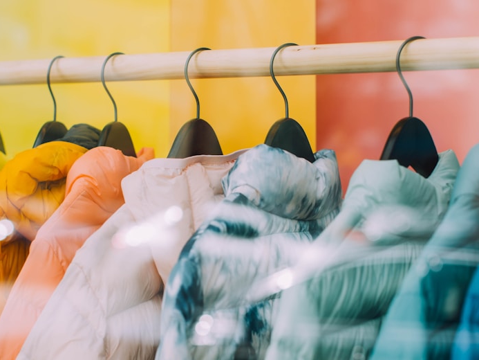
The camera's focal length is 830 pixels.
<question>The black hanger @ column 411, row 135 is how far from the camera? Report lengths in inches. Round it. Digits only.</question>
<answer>34</answer>
